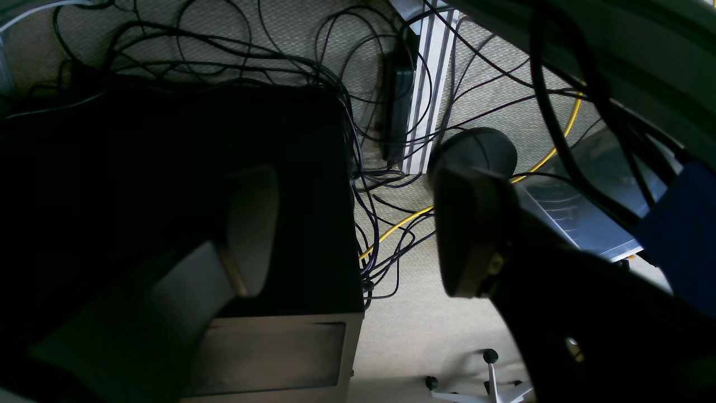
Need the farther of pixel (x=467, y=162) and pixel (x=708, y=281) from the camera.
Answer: pixel (x=467, y=162)
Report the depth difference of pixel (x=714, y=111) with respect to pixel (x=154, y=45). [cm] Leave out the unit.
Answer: -41.8
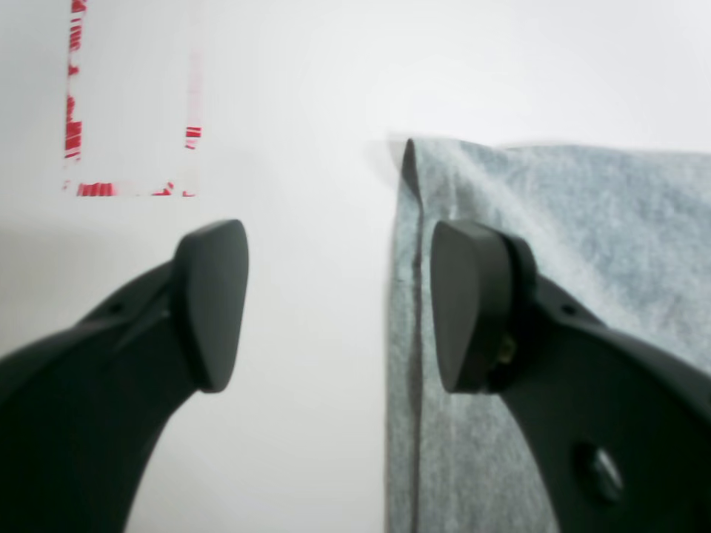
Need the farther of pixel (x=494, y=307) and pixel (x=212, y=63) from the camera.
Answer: pixel (x=212, y=63)
